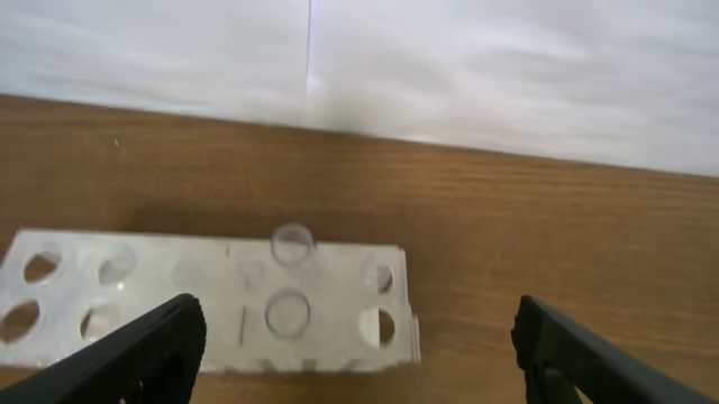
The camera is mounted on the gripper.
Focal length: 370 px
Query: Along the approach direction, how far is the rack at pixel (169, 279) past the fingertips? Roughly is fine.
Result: Close to 0.05m.
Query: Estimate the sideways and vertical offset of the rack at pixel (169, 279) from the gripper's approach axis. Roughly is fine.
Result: You'd move 0.08m to the left and 0.03m down.
